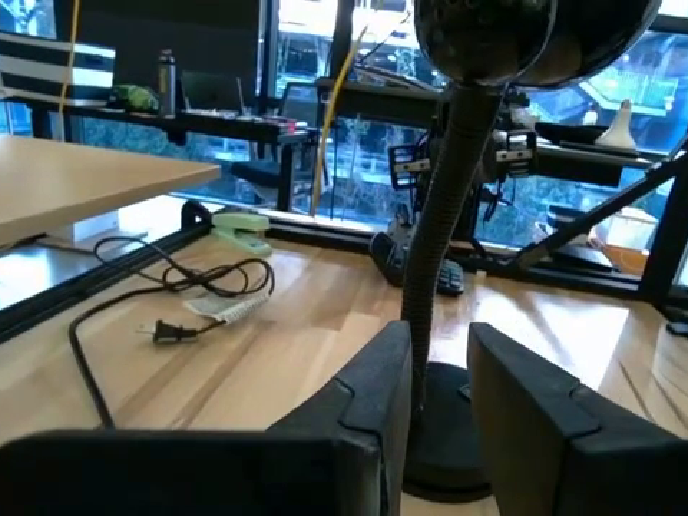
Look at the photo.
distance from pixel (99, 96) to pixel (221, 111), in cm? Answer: about 57.1 centimeters
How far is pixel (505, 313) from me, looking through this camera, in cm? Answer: about 60.9 centimeters
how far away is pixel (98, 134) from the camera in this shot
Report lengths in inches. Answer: about 111.8 inches
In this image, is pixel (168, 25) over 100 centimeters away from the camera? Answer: yes
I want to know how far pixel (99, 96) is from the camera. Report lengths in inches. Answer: about 92.6 inches
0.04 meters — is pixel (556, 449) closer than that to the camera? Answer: no
